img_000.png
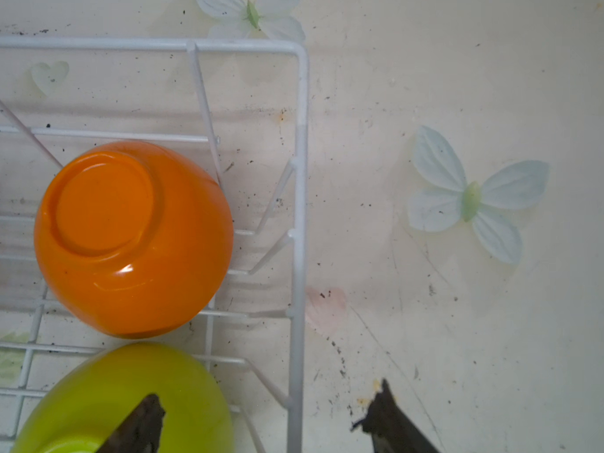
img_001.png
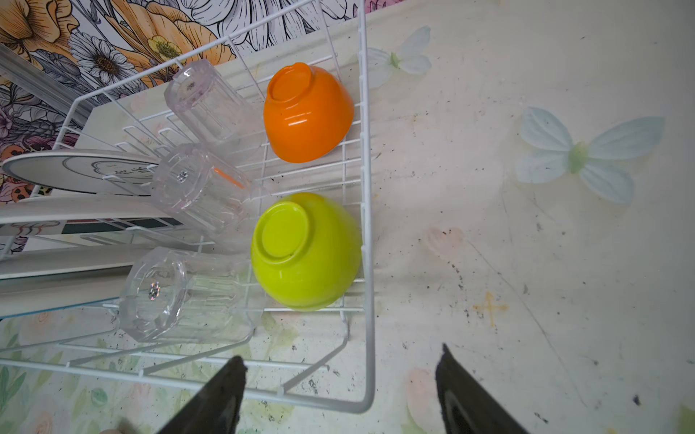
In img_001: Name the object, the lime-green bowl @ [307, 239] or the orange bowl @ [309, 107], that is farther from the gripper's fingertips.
the orange bowl
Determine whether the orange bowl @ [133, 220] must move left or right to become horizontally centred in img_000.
right
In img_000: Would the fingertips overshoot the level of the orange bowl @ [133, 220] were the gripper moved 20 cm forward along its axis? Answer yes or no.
yes
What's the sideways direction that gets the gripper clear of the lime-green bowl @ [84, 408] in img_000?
right
